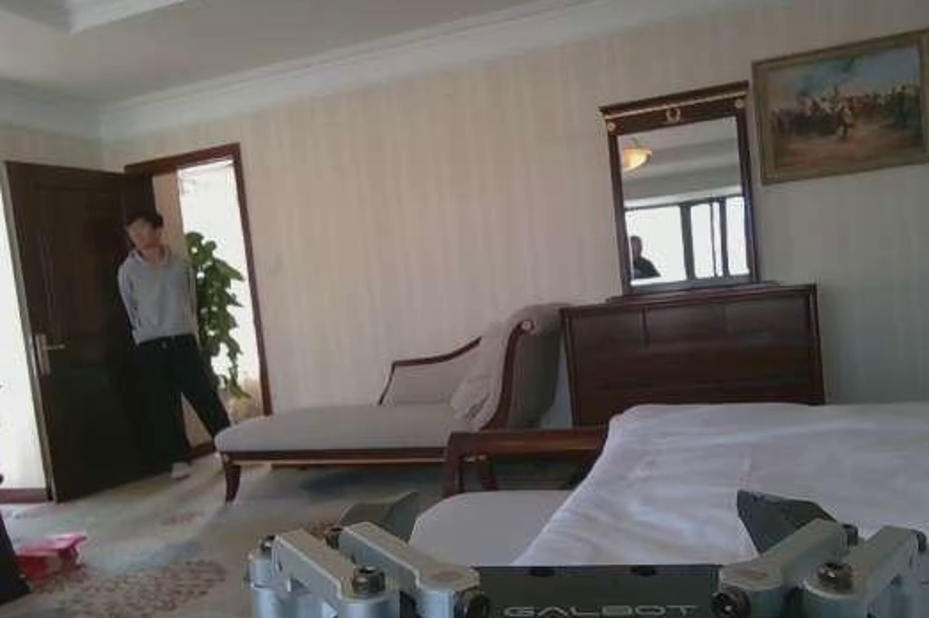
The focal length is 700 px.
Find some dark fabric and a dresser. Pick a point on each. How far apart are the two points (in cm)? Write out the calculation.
Dark fabric: at (173, 366), depth ~ 445.5 cm
Dresser: at (706, 345), depth ~ 318.5 cm
Difference in the image plane ~ 310.9 cm
Depth difference = 445.5 - 318.5 = 127.0 cm
Distance = sqrt(difference in the image plane**2 + depth difference**2) = sqrt(310.9**2 + 127.0**2) = 335.8 cm
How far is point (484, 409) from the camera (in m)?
3.294
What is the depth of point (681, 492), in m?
1.066
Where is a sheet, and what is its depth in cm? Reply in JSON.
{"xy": [654, 503], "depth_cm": 105.5}
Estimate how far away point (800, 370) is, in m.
3.075
